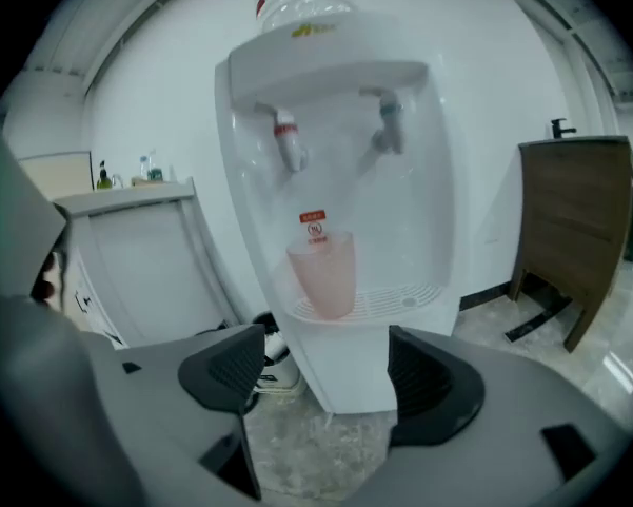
The camera's distance to the red tap seen at (288, 141) comes out to 0.129 meters.
The camera sees the blue tap seen at (388, 125) at a depth of 0.113 meters.
From the viewpoint of this photo, the point at (289, 265) is 0.226 meters away.
The vector from the red tap seen at (288, 141) to the blue tap seen at (388, 125) has a length of 0.095 meters.
